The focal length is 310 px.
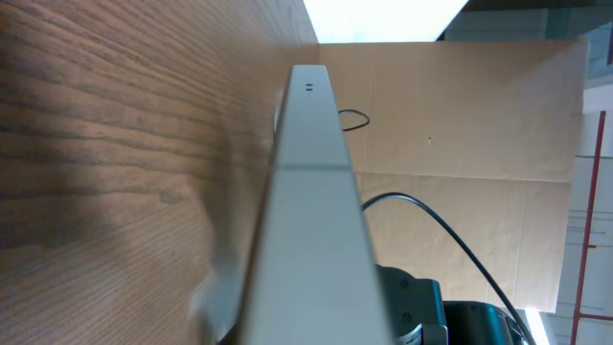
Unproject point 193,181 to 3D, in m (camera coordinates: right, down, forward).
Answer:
(-0.094, 0.007, 0.253)

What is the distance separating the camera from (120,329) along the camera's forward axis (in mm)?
177

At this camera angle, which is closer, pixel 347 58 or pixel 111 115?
pixel 111 115

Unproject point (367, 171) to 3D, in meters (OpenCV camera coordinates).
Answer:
(0.197, -0.007, 1.064)

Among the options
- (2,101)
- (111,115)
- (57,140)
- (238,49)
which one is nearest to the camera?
(2,101)

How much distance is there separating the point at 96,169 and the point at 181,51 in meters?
0.112

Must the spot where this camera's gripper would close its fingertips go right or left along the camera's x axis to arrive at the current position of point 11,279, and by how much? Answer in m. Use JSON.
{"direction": "left", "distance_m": 0.112}

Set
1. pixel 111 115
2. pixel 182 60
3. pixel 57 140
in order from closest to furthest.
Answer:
pixel 57 140, pixel 111 115, pixel 182 60

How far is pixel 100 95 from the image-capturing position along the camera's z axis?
153 mm

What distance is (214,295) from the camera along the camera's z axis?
305mm

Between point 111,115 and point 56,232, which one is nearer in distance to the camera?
point 56,232

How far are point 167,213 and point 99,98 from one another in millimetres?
92

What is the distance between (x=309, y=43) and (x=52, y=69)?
2.595ft

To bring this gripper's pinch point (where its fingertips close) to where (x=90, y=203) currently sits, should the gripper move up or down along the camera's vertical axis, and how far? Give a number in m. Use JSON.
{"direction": "up", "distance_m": 0.019}

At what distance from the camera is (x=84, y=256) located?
15.0 centimetres

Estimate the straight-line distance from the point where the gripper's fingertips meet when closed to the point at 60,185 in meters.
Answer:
0.119

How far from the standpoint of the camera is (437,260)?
1037 millimetres

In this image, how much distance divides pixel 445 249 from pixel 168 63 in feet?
3.408

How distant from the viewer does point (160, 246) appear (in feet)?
0.696

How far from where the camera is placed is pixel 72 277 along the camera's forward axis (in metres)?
0.143

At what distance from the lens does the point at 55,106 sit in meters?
0.131

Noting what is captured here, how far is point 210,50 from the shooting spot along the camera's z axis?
0.269 metres

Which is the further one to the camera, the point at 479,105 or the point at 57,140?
the point at 479,105

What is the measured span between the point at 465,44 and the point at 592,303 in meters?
3.535

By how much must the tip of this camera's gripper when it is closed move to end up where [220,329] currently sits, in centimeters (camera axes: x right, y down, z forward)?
(-9.3, 13.1, 23.1)

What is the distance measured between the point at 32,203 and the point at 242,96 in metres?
0.254

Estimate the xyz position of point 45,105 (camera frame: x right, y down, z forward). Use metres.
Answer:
(-0.108, -0.028, 0.126)
